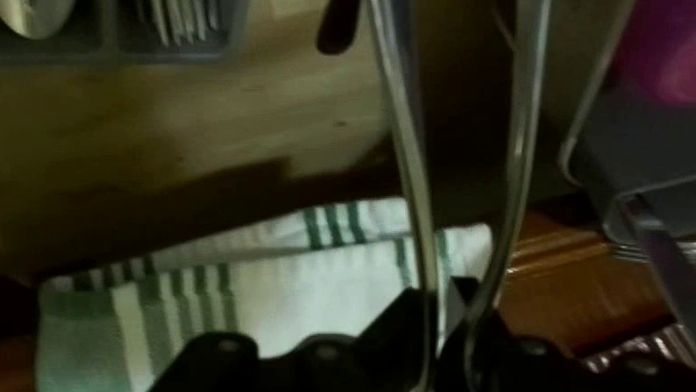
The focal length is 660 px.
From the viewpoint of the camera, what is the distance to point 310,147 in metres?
0.454

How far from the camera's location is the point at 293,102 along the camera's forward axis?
1.381 feet

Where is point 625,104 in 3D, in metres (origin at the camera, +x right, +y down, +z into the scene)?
(0.132, -0.043, 0.328)

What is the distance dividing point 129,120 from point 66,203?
0.087 m

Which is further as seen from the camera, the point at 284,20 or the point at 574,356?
the point at 574,356

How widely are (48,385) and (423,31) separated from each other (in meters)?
0.289

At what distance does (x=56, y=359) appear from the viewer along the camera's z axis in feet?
0.963

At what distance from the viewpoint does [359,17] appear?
1.282 ft

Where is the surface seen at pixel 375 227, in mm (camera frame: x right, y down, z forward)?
(13, 16, 325)

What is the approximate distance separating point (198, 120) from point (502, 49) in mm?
200

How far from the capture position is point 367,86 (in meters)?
0.429

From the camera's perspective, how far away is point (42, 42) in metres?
0.313

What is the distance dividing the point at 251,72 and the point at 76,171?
13.1cm

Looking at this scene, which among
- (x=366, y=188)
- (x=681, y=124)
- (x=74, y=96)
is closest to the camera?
(x=681, y=124)

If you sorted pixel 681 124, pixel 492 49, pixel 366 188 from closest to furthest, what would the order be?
pixel 681 124 < pixel 492 49 < pixel 366 188

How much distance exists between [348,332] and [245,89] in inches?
6.53

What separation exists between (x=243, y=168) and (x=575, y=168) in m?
0.221

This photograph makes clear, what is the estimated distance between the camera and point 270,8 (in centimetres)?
36.7

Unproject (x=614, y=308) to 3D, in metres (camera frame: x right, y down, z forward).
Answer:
(0.173, 0.074, 0.437)

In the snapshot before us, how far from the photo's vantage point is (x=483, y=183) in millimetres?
536

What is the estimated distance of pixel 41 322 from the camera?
29.9 centimetres

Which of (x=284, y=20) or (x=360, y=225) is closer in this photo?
(x=360, y=225)

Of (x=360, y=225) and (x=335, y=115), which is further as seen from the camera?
(x=335, y=115)
